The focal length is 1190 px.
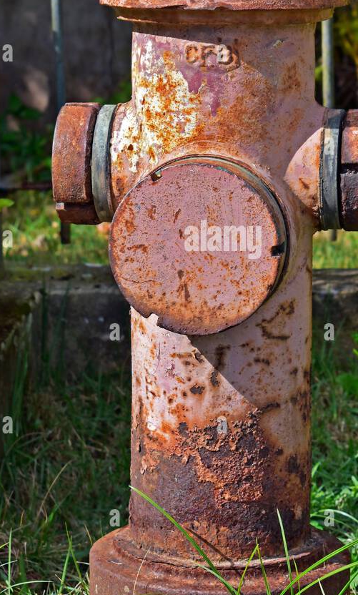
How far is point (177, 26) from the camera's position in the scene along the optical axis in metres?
2.06

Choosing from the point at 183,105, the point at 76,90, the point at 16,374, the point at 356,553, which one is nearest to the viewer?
the point at 183,105

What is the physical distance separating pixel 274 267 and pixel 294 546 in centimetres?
56

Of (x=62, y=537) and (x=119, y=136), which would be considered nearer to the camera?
(x=119, y=136)

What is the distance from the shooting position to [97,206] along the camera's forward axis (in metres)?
2.23

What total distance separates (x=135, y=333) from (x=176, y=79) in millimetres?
486

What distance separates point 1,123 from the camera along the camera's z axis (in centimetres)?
547

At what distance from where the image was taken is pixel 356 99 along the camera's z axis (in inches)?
198

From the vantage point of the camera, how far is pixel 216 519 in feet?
7.13

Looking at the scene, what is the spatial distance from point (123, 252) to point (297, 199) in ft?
1.07

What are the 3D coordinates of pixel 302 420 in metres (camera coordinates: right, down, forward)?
(0.23, 0.23, 2.22)

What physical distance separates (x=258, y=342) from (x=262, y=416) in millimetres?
135

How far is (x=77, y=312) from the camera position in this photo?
133 inches

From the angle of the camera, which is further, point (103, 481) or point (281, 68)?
point (103, 481)

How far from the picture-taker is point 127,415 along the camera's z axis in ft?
10.5

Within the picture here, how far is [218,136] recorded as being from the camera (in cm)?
208

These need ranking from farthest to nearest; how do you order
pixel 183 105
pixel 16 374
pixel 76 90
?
pixel 76 90
pixel 16 374
pixel 183 105

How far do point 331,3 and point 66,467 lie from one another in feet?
4.44

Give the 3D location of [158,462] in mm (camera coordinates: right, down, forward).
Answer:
(-37, 304, 2203)

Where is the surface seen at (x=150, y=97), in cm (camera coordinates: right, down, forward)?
(-5, -36, 211)

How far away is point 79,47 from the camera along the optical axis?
540 centimetres

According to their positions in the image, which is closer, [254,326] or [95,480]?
[254,326]

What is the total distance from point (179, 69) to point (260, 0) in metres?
0.19
